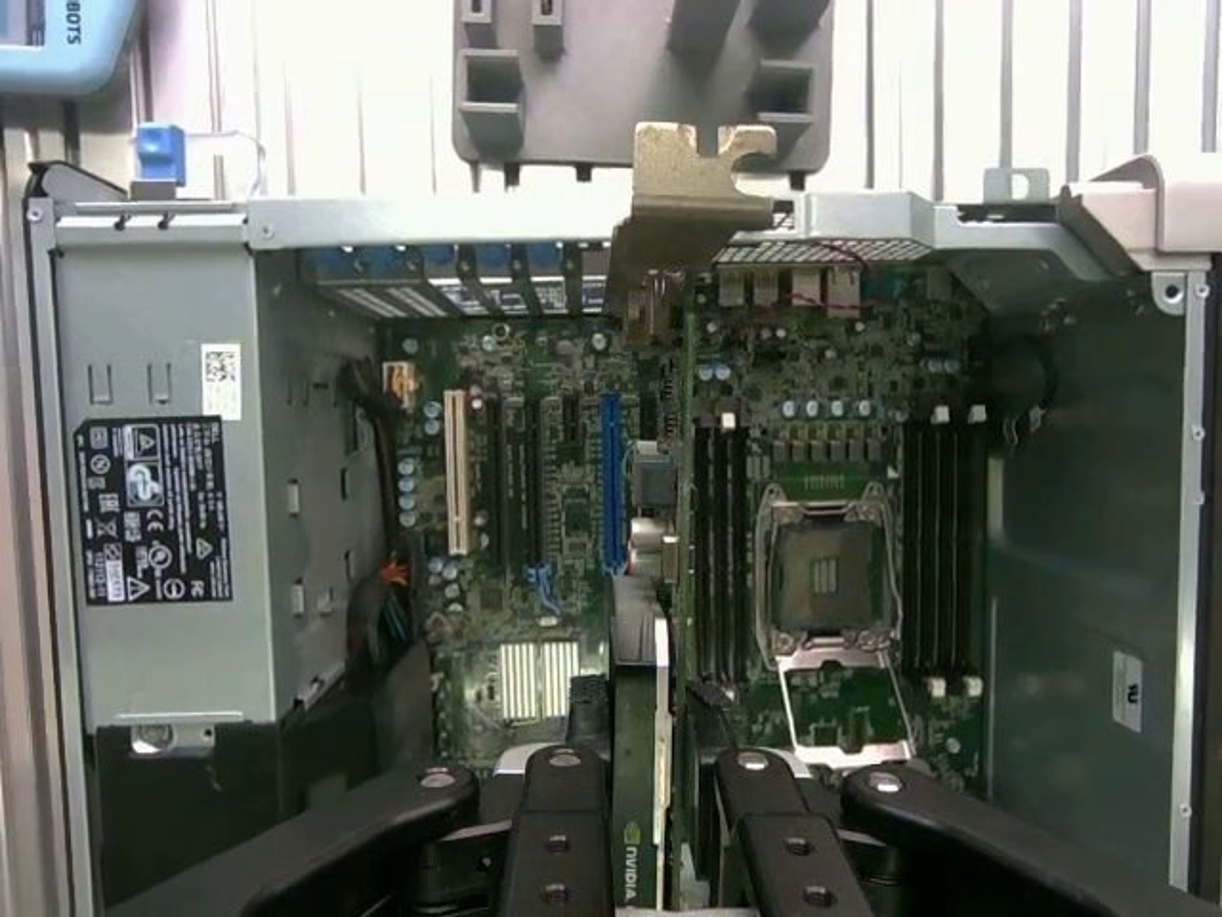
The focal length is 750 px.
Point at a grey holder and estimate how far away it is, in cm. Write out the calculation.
Location: (558, 81)
Edge pixels: (455, 85), (829, 85)
Size in pixels = 829 - 455 = 374 px
Actual size ≈ 20.4 cm
Distance from the camera = focal length × actual size / size in pixels = 750 × 20.4 / 374 = 40.9 cm
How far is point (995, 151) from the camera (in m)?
0.425
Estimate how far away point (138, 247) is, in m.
0.249
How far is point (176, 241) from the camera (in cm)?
24.8
